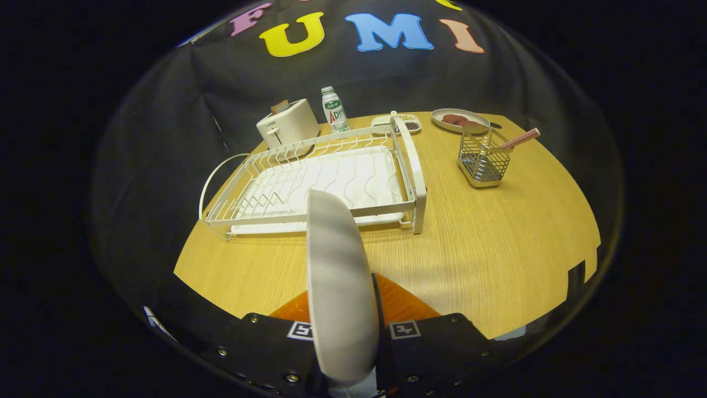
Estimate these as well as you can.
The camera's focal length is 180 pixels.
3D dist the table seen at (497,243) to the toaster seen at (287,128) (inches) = 20.7
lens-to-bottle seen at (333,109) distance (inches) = 17.2
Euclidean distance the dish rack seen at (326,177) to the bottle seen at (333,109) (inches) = 9.8
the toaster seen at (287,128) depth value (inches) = 16.2
